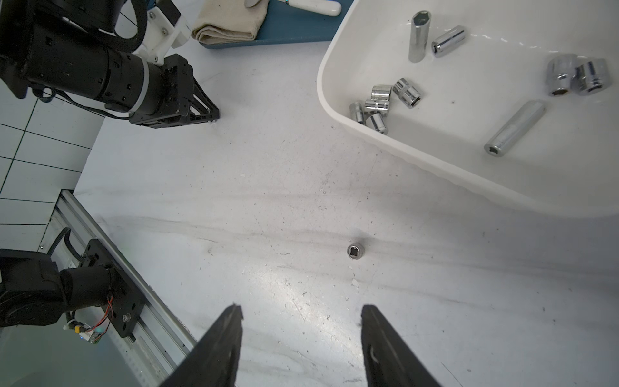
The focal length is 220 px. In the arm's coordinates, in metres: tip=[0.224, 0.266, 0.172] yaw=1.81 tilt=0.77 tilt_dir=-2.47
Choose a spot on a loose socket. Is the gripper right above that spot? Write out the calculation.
Loose socket: pixel (356, 252)
Going straight down, the gripper lands at: (357, 275)
Offset right in the picture ≈ 0.004 m
Offset up in the picture ≈ 0.024 m
Picture right, in the arm's axes = (cos(yaw), sin(yaw)) = (cos(1.81), sin(1.81)) = (-0.237, 0.972)
Picture up, in the arm's axes = (-sin(yaw), cos(yaw)) = (-0.972, -0.237)
Move = offset right × picture right + offset up × picture up = 0.004 × (-0.237, 0.972) + 0.024 × (-0.972, -0.237) = (-0.024, -0.002) m
New position = tip + move = (0.224, 0.266) + (-0.024, -0.002) = (0.200, 0.264) m
Distance to move = √((-0.024)² + (-0.002)²) = 0.024 m
Lined up (within 0.02 m)? 0.024 ≥ 0.02, so no
